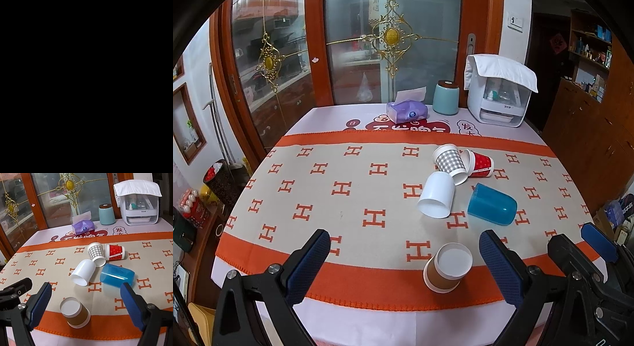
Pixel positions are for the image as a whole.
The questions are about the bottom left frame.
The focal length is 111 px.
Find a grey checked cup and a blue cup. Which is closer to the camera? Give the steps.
Grey checked cup: at (96, 253), depth ≈ 42.6 cm
Blue cup: at (117, 274), depth ≈ 32.8 cm
Comparison: 32.8 < 42.6
Closer to the camera: blue cup
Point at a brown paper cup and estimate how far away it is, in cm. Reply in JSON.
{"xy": [75, 312], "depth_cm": 22.7}
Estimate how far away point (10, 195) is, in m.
0.83
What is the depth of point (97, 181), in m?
0.70
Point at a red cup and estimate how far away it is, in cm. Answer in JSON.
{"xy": [114, 252], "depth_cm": 42.2}
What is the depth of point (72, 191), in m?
0.76
